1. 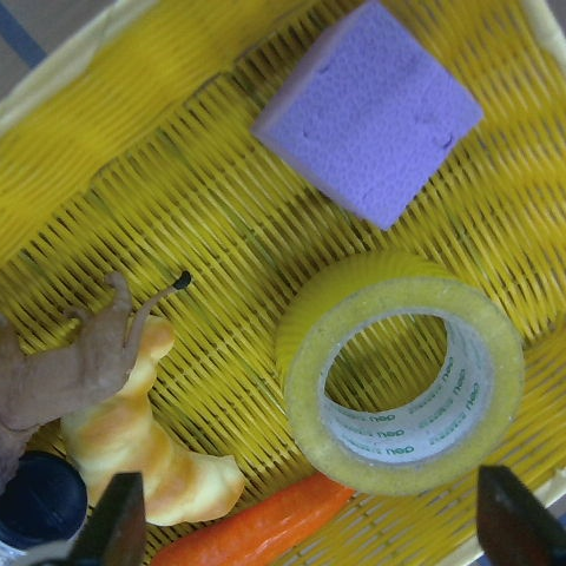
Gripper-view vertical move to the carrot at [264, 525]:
Down
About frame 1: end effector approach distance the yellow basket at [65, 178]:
3.3 inches
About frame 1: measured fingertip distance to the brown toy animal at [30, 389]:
5.0 inches
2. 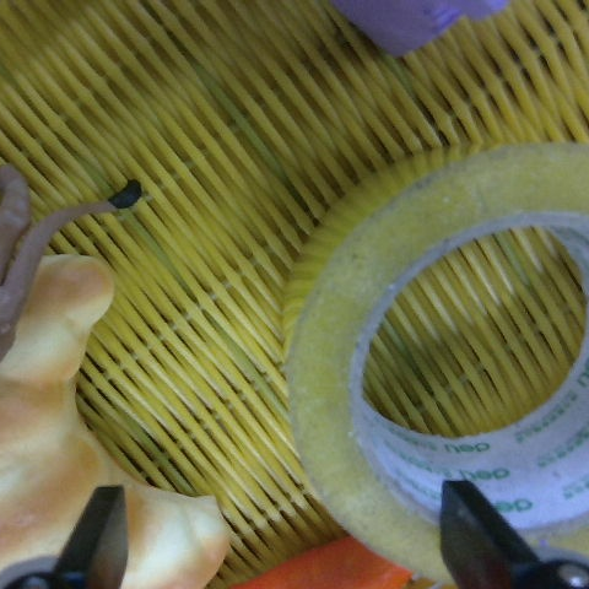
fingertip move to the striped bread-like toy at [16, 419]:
2.9 inches left; 1.0 inches up; 0.1 inches back
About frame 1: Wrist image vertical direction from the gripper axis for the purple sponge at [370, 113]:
Up
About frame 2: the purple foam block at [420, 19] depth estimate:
5.1 inches
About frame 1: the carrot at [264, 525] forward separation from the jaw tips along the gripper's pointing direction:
4.9 inches
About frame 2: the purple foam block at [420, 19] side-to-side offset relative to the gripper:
1.2 inches right
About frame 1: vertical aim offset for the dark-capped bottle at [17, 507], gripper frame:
1.7 inches down
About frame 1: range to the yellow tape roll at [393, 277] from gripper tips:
3.9 inches
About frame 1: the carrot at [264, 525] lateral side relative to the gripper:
Left
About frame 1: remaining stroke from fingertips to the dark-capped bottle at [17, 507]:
2.7 inches
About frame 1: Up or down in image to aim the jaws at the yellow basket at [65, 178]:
Up
